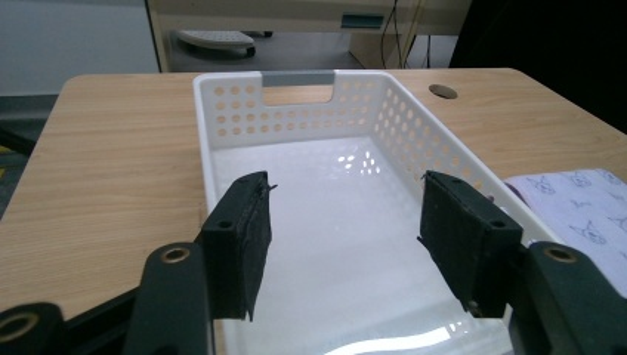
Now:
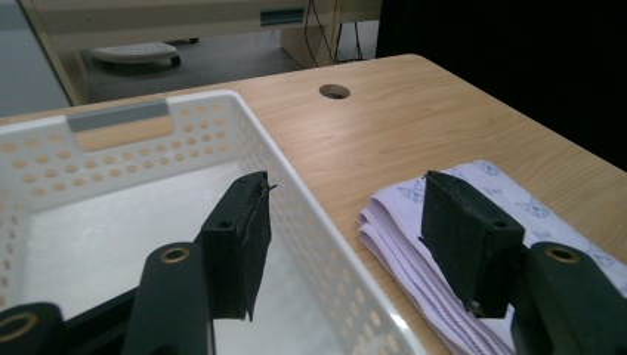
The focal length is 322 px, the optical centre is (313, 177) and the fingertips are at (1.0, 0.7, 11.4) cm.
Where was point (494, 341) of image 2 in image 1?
out of view
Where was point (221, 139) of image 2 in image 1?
[363, 114]
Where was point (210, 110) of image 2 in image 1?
[365, 86]
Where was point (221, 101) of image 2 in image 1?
[377, 79]
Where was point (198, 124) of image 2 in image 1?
[351, 97]
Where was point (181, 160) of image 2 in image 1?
[327, 126]
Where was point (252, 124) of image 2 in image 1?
[409, 102]
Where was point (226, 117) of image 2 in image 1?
[375, 95]
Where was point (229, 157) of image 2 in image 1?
[365, 131]
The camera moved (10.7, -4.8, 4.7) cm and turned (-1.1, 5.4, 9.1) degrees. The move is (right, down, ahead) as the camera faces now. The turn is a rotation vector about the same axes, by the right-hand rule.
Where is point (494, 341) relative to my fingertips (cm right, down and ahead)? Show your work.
Same point in image 1: out of view, so can't triangulate
Depth by eye ≈ 21.4 cm
Right of the camera = (x − centre x) × depth / focal length = (494 − 313) × 21.4 / 322 = 12.0 cm
Down from the camera = (y − centre y) × depth / focal length = (341 − 177) × 21.4 / 322 = 10.9 cm
Offset = (right, down, depth) − fingertips = (12.0, 10.9, 21.4) − (1.0, 0.7, 11.4) = (11.0, 10.2, 10.0) cm
Would the fingertips close on that exact spot? no
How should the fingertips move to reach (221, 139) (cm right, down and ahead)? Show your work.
Same point in image 1: (363, 114)
Lens distortion: small
With the camera's turn undone = (363, 114) rotated by (1.1, -5.4, -9.1) degrees = (322, 103)
Parallax in x = 322 − 221 = 101 px
Pixels from centre = 322 − 313 = 9 px
Depth = (focal length × move right − pixels from centre × move ahead) / parallax = (322 × 10.7 − 9 × 4.7) / 101 = (3445.4 − 42.3) / 101 = 3403.1 / 101 = 33.7 cm
Right of the camera = (x − centre x) × depth / focal length = (221 − 313) × 33.7 / 322 = -9.6 cm
Down from the camera = (y − centre y) × depth / focal length = (139 − 177) × 33.7 / 322 = -4.0 cm
Offset = (right, down, depth) − fingertips = (-9.6, -4.0, 33.7) − (1.0, 0.7, 11.4) = (-10.6, -4.7, 22.3) cm
Would the fingertips close on that exact spot? no
